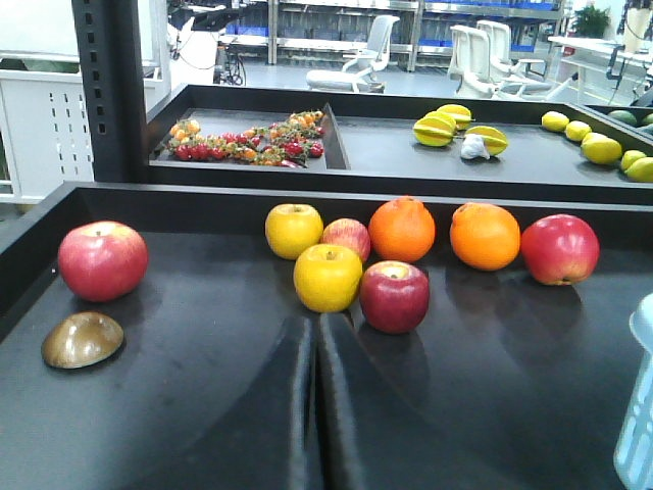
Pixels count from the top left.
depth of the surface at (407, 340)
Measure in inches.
Measured from the camera, the surface at (407, 340) is 22.2 inches away.
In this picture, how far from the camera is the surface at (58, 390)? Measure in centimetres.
From the lens, the surface at (58, 390) is about 46.3 centimetres away.
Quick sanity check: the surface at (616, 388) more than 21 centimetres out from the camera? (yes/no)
yes
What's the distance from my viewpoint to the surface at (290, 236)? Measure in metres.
The surface at (290, 236) appears at a camera distance of 0.681 metres.
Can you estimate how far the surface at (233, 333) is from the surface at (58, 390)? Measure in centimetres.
The Euclidean distance from the surface at (58, 390) to the surface at (233, 333) measures 17.2 centimetres.
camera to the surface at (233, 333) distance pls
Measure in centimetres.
The estimated depth of the surface at (233, 333) from the camera is 55.4 centimetres.
